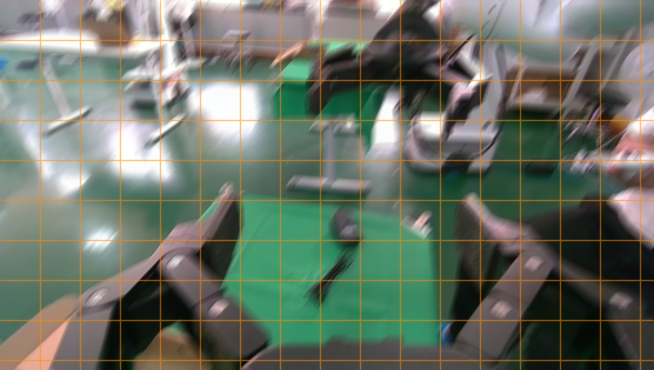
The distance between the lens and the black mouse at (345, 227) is 83.4 centimetres.
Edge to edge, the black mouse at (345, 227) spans 6.4 centimetres.
